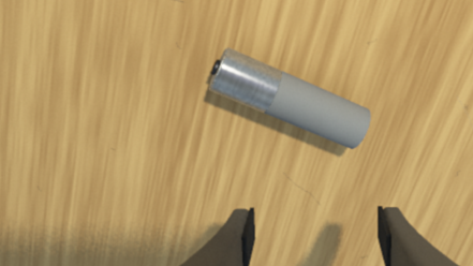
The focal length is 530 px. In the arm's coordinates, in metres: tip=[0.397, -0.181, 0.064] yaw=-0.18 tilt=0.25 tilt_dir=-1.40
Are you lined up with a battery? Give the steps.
Battery: pixel (289, 99)
Spot straight below the gripper: (305, 150)
Gap right in the image ≈ -0.006 m
Gap up in the image ≈ 0.026 m
Image right, in the arm's axes = (cos(yaw), sin(yaw)) = (cos(-0.18), sin(-0.18)) = (0.984, -0.179)
Image up, in the arm's axes = (-sin(yaw), cos(yaw)) = (0.179, 0.984)
Move = gap right × image right + gap up × image up = -0.006 × (0.984, -0.179) + 0.026 × (0.179, 0.984) = (-0.001, 0.027) m
Goal = tip + move = (0.397, -0.181) + (-0.001, 0.027) = (0.396, -0.154) m
Length of the move = √((-0.001)² + 0.027²) = 0.027 m
Lined up (within 0.02 m)? 0.027 ≥ 0.02, so no
